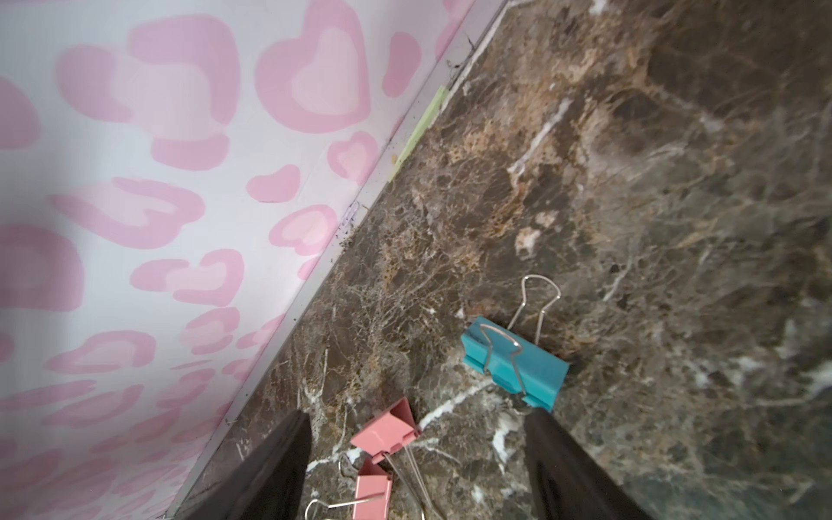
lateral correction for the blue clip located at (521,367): Right.
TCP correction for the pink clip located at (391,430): Left: 1 inch and down: 4 inches.
